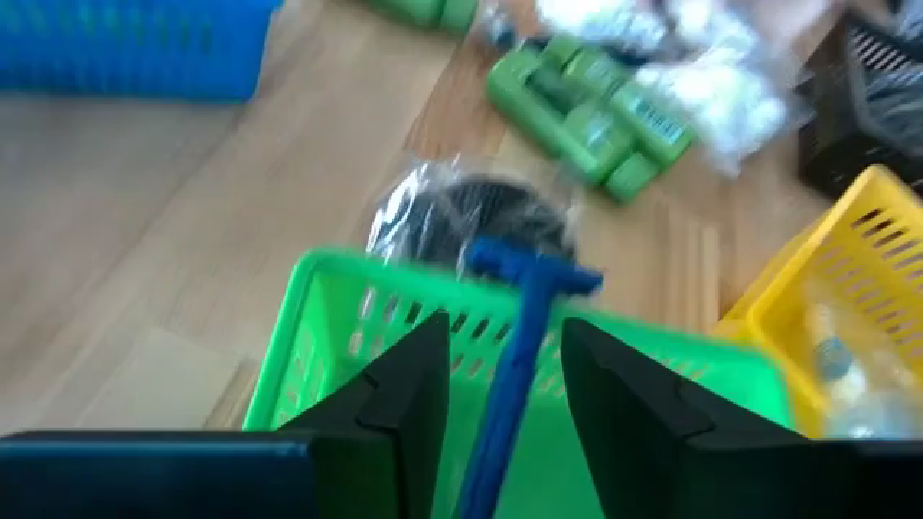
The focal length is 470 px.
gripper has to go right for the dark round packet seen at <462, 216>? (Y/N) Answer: N.
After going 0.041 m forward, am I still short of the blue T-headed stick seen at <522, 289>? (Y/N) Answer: N.
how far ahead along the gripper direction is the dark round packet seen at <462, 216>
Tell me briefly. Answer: Close to 0.104 m.
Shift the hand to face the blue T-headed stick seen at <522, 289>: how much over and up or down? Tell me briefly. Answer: Move the gripper 0.007 m to the right and 0.002 m up.
